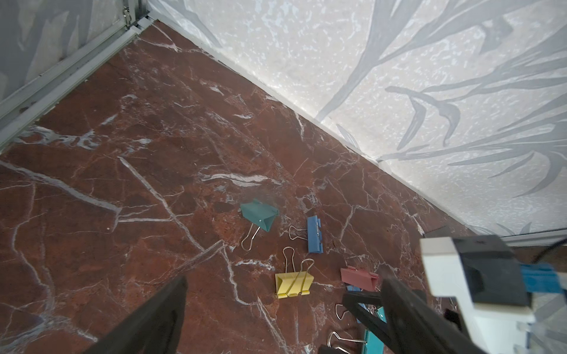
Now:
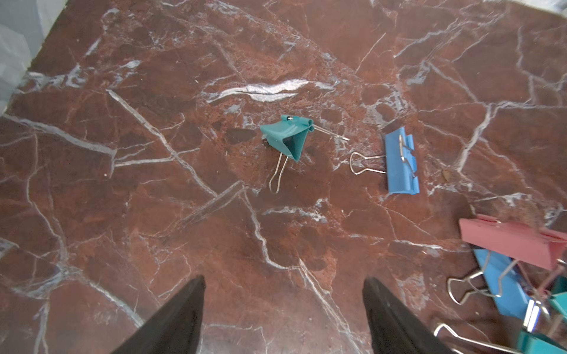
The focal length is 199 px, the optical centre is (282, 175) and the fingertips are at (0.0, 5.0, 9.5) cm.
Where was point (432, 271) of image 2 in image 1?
[328, 301]
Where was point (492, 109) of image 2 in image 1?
[353, 208]
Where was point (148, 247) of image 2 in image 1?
[143, 293]
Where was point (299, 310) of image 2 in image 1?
[255, 334]
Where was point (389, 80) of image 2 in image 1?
[309, 185]
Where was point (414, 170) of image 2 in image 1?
[321, 239]
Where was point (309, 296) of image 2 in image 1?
[262, 323]
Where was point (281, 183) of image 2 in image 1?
[252, 244]
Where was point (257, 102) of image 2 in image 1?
[236, 186]
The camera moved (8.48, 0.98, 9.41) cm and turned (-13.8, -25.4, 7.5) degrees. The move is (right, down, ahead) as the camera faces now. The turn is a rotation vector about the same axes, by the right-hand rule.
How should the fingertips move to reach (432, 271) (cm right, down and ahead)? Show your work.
In image 1: (328, 301)
Lens distortion: small, but non-square pixels can throw off triangulation
Depth ≈ 16.9 cm
Right of the camera ≈ 12.8 cm
Down from the camera ≈ 7.7 cm
Offset = (right, down, depth) - fingertips = (12.8, 7.7, 16.9) - (0.0, 5.0, 9.5) = (12.8, 2.7, 7.4) cm
Would the fingertips close on that exact spot? no
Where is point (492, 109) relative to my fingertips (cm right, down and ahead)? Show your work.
In image 1: (353, 208)
Lens distortion: small, but non-square pixels can throw off triangulation
Depth ≈ 20.3 cm
Right of the camera ≈ 21.5 cm
Down from the camera ≈ -6.4 cm
Offset = (right, down, depth) - fingertips = (21.5, -6.4, 20.3) - (0.0, 5.0, 9.5) = (21.5, -11.4, 10.8) cm
Would the fingertips close on that exact spot? no
